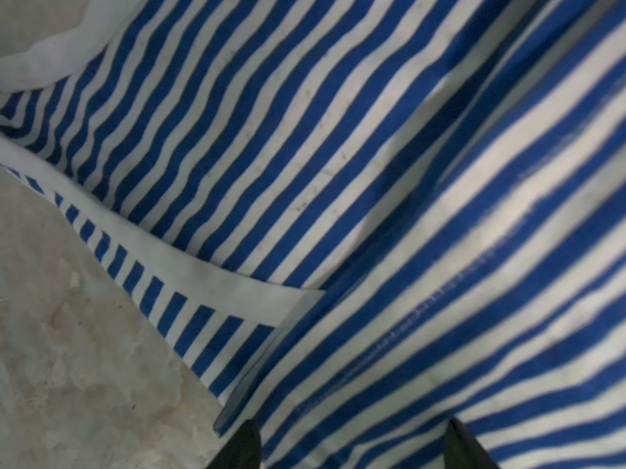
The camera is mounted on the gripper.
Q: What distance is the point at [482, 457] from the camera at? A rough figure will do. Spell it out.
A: Seven centimetres.
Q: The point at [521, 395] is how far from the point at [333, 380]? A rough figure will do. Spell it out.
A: Five centimetres.
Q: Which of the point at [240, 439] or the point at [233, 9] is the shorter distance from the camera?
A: The point at [240, 439].
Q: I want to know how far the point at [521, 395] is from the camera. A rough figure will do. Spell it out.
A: Eight centimetres.
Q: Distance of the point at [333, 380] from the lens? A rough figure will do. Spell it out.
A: Ten centimetres.
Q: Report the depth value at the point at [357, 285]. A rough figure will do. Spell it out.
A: Nine centimetres.
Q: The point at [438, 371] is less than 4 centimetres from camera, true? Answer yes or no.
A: No.
